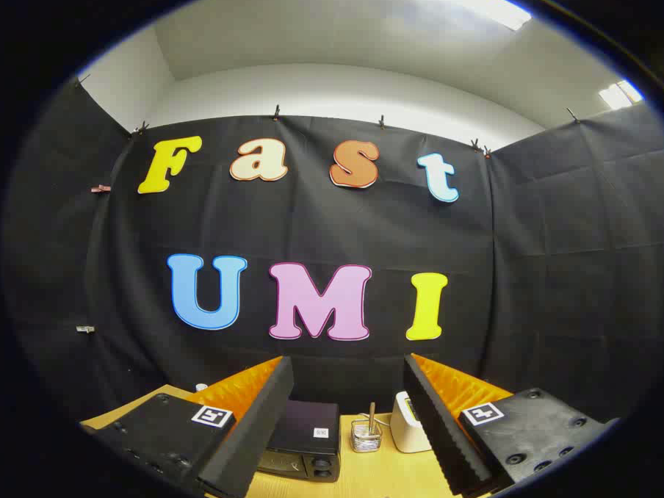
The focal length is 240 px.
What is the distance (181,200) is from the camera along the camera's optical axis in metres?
0.840

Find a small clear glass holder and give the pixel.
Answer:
[364, 437]

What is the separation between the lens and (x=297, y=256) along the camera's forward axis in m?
0.844

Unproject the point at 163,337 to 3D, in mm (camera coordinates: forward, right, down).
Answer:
(723, -685, 390)

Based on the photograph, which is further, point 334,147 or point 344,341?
point 334,147

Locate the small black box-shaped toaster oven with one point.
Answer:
(305,440)

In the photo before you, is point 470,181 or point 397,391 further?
point 470,181

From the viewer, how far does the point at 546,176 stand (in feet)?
2.433

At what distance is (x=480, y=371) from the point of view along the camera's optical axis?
80.8 cm

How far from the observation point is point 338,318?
0.801 metres

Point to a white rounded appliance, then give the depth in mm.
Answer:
(408,423), 385 mm

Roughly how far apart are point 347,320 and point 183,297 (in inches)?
24.55

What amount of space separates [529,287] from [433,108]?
4.271 feet

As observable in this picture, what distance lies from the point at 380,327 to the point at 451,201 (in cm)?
70.2

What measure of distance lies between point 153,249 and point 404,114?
4.773ft

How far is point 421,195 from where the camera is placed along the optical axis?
37.81 inches

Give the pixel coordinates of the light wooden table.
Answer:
[382, 475]

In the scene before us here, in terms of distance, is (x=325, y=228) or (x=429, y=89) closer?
(x=325, y=228)

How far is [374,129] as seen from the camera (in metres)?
1.015

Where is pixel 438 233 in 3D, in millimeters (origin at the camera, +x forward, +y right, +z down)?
(923, 435, -74)

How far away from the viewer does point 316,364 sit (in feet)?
2.477
